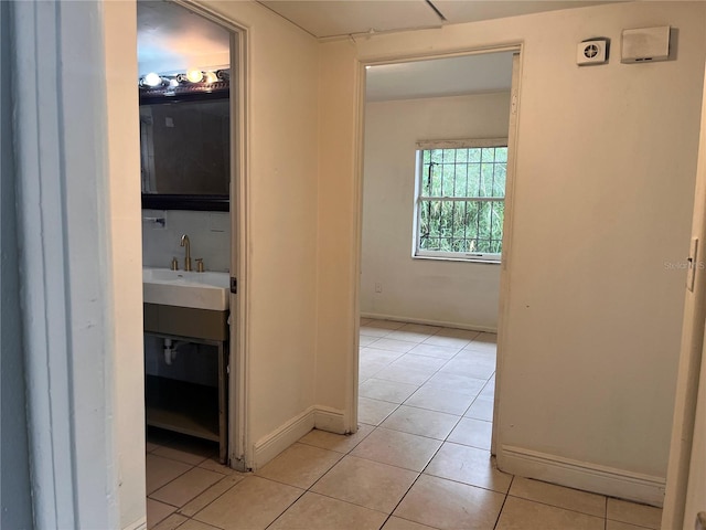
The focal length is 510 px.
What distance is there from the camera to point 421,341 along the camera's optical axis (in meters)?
4.98

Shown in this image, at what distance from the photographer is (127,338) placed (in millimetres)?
1753

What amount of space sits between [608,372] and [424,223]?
11.6 feet

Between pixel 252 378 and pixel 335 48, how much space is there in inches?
69.7

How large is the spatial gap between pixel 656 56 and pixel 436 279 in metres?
3.58

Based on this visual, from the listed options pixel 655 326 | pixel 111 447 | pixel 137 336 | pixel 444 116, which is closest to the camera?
pixel 111 447

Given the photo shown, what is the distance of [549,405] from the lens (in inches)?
96.2

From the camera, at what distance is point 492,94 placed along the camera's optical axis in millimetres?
5055

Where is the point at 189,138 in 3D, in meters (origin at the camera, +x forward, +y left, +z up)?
(3.16, 1.01, 0.78)

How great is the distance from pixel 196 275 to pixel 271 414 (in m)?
0.95

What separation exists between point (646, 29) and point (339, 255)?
1.75m

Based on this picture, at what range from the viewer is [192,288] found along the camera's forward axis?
255cm

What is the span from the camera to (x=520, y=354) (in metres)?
2.48

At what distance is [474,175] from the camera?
5410mm

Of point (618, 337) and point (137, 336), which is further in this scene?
point (618, 337)

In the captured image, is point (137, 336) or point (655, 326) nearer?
point (137, 336)

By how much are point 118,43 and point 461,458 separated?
2.40 metres

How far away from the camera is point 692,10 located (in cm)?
207

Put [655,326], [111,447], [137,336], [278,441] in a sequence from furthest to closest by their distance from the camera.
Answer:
[278,441] → [655,326] → [137,336] → [111,447]

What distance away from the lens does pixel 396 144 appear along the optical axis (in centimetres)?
559

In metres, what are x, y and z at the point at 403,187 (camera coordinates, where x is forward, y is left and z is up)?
(5.61, -0.55, 0.86)

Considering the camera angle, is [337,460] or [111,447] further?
[337,460]

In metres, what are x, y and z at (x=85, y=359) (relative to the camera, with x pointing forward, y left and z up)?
(0.57, 0.30, -0.11)
